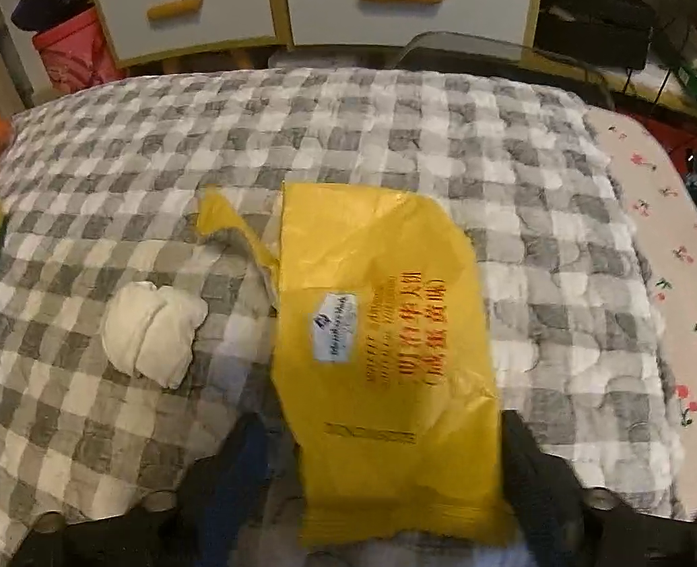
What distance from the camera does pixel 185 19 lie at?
57.6cm

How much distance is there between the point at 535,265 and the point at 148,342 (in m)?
0.14

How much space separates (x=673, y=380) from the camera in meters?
0.11

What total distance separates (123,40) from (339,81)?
676mm

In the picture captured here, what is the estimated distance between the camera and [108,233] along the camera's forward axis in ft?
0.59

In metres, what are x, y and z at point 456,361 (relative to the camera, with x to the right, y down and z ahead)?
(0.029, 0.021, 0.108)

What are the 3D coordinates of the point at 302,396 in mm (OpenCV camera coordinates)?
(-12, 30, 107)

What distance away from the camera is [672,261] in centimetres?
14.9

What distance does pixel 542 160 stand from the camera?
183 millimetres

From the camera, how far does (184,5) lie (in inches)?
21.56

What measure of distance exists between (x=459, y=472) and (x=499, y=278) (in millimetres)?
75

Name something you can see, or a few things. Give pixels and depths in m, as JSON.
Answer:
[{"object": "yellow plastic wrapper", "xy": [378, 338], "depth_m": 0.114}]

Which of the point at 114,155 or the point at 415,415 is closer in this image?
the point at 415,415

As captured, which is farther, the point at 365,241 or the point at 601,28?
the point at 601,28

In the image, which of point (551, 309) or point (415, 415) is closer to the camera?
point (415, 415)

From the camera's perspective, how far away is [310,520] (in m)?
0.09

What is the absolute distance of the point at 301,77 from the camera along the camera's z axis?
0.817 ft

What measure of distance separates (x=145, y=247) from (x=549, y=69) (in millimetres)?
603
